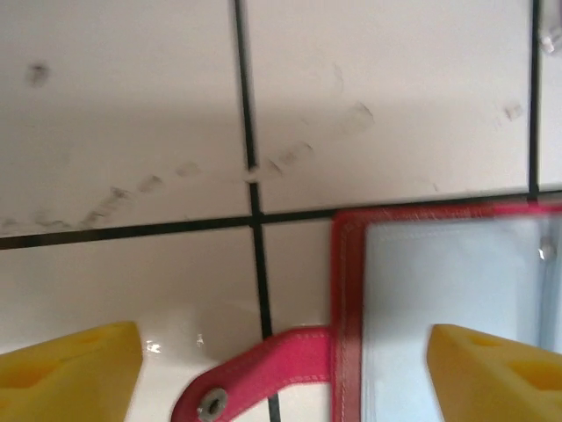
Question: Is the metal snap near [212, 408] less than 50 mm away from the gripper tips or not? Yes or no?
Answer: yes

